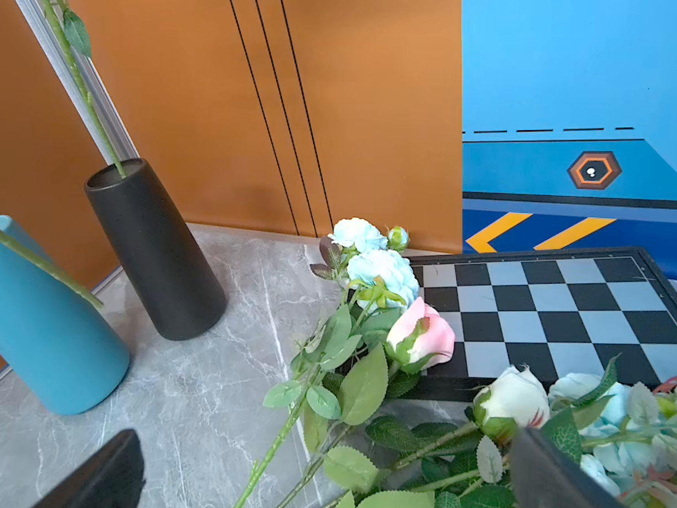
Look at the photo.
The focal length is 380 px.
Considering the pink bud and the black vase at (156,255), the object closer to the gripper's fingertips is the pink bud.
The gripper is, relative to the teal vase at (27,319) in this image, on the right.
